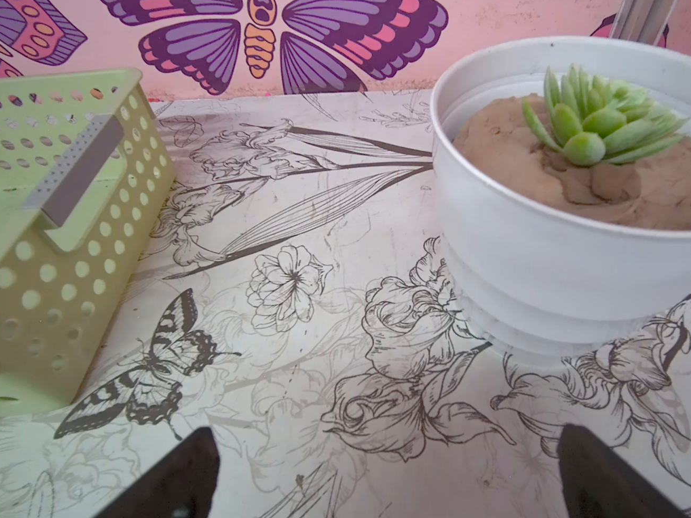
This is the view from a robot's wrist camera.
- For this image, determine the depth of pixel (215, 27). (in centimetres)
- about 40 cm
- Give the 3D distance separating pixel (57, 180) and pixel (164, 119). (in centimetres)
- about 23 cm
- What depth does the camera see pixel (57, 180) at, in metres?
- about 0.20 m
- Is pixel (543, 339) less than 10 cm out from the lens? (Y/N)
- N
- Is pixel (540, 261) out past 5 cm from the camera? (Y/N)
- Y
